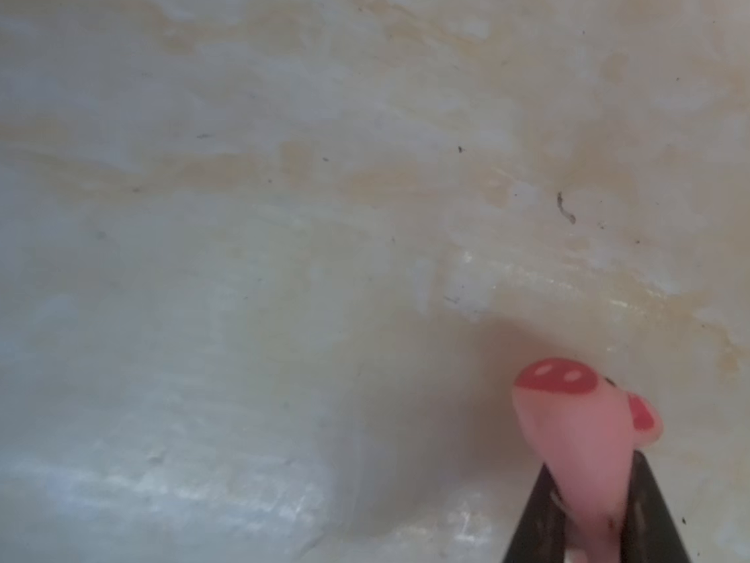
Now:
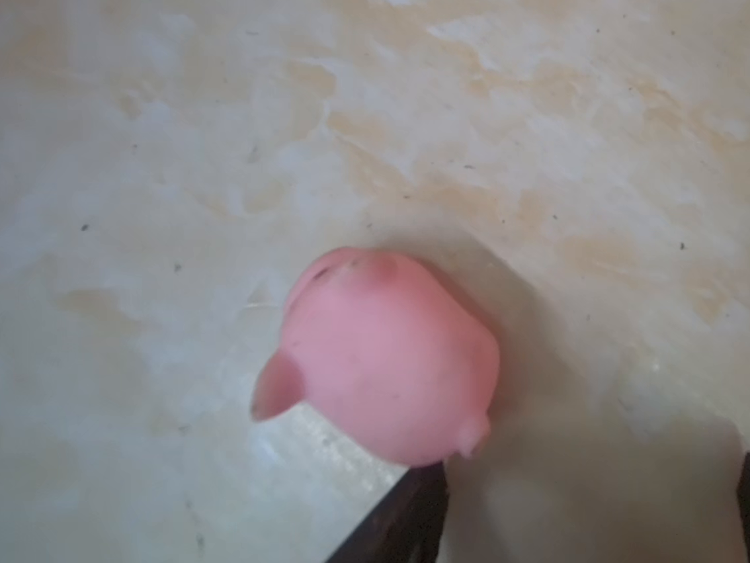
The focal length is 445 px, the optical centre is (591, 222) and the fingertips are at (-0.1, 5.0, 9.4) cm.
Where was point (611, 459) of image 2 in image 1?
[454, 344]
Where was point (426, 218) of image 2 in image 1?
[175, 204]
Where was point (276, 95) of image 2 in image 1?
out of view
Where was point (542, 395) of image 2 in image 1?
[374, 321]
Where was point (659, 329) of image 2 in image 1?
[461, 226]
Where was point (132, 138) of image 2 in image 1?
out of view
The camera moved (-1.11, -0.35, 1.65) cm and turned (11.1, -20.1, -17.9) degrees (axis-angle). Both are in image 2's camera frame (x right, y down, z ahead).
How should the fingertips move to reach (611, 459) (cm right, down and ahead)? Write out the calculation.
Match in image 1: (454, 344)
Lens distortion: small, but non-square pixels can throw off triangulation
Depth ~ 10.1 cm
Right of the camera ~ 0.5 cm
Down from the camera ~ 5.1 cm
From the fingertips = (right, down, depth) - fingertips = (0.5, 5.1, 10.1) - (-0.1, 5.0, 9.4) = (0.6, 0.1, 0.7) cm
Would closing now pinch that exact spot? maybe
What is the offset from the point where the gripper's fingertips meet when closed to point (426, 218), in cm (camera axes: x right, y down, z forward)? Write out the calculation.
Match in image 1: (175, 204)
Lens distortion: small, but non-square pixels can throw off triangulation
Depth ~ 10.8 cm
Right of the camera = (x - centre x) * depth / focal length = (426 - 591) * 10.8 / 445 = -4.0 cm
Down from the camera = (y - centre y) * depth / focal length = (218 - 222) * 10.8 / 445 = -0.1 cm
From the fingertips = (right, down, depth) - fingertips = (-4.0, -0.1, 10.8) - (-0.1, 5.0, 9.4) = (-3.9, -5.1, 1.4) cm
Would closing now pinch that exact spot? no
